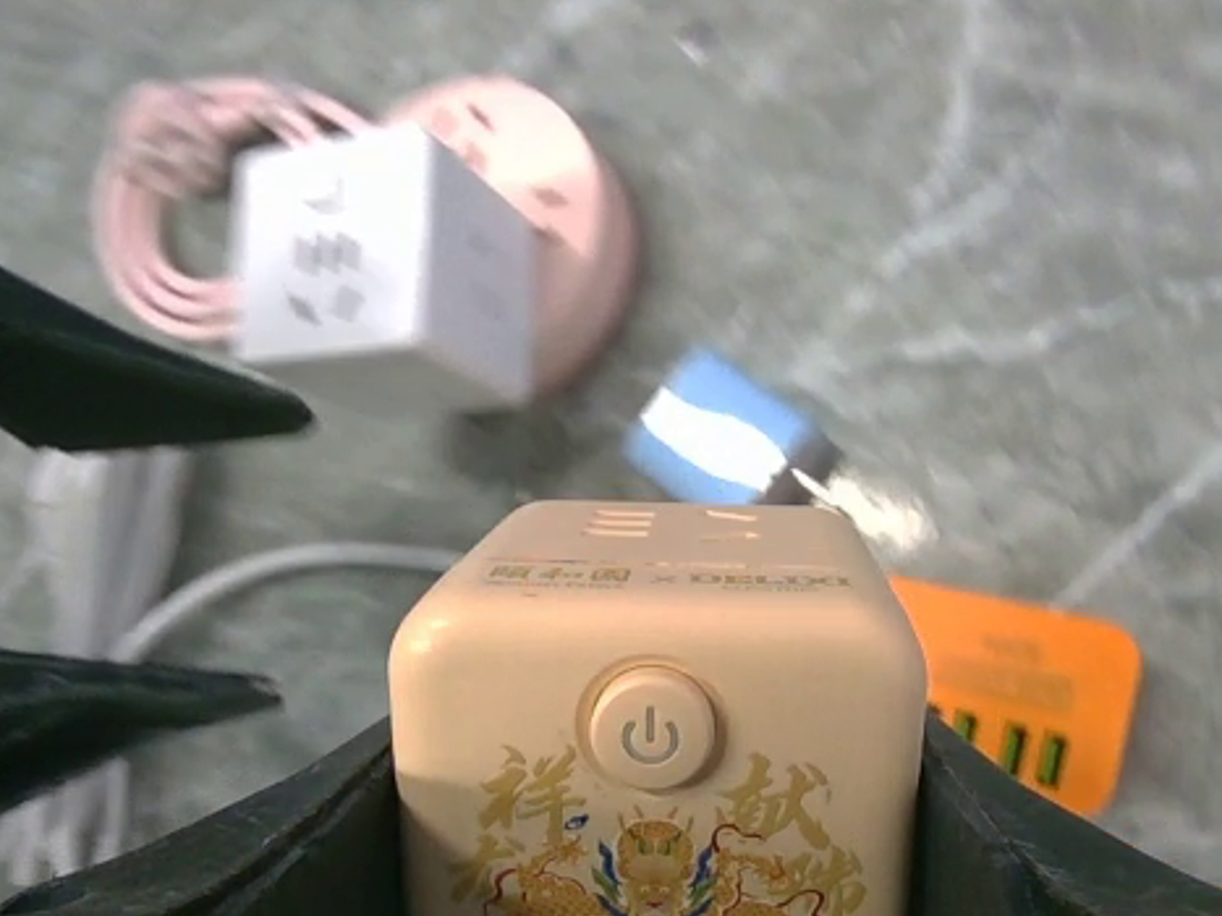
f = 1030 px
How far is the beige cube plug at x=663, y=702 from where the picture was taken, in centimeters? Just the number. 10.2
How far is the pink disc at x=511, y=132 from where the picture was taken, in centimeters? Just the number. 32.1
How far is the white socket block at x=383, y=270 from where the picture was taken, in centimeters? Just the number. 26.0
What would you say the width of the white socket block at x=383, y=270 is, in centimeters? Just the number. 8.2
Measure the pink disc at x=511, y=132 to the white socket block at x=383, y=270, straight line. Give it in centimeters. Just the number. 9.0
